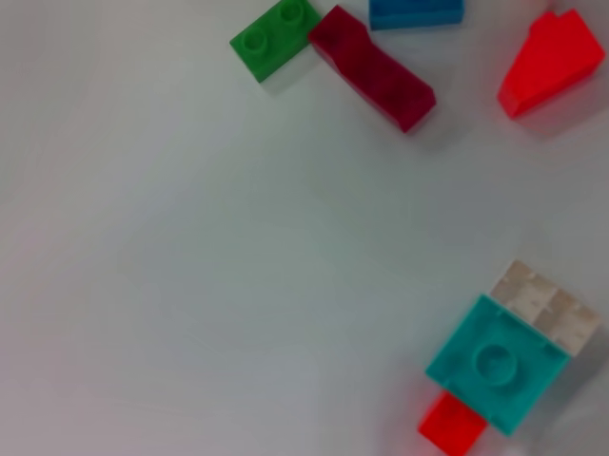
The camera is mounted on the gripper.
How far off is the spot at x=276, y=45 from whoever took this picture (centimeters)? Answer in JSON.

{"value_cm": 20.8}

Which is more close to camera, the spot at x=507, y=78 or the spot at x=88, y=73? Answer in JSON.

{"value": "spot at x=507, y=78"}

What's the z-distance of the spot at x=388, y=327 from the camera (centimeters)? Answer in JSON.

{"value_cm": 19.6}

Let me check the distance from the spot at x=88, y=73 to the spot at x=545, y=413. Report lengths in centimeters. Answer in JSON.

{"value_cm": 20.6}

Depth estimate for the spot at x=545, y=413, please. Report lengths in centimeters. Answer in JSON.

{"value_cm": 18.6}

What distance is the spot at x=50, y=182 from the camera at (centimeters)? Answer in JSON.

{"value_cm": 22.4}

